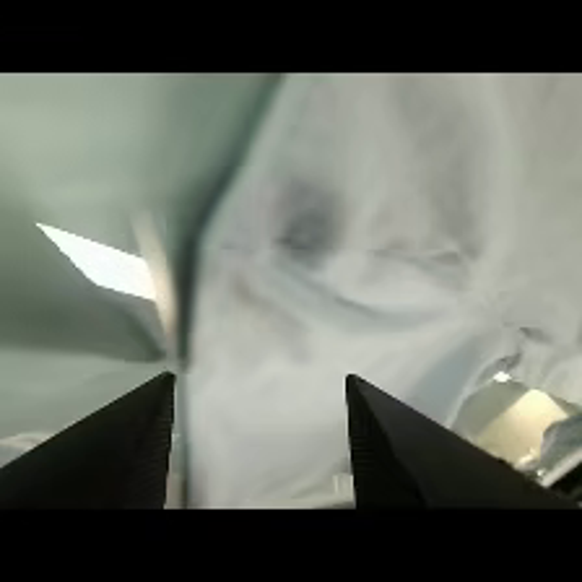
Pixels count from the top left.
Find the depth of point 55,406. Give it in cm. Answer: 17.1 cm
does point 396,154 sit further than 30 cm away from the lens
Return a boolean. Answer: false
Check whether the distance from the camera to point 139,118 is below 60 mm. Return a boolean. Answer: false
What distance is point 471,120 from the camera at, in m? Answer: 0.175 m
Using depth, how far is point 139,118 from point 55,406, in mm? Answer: 88 mm
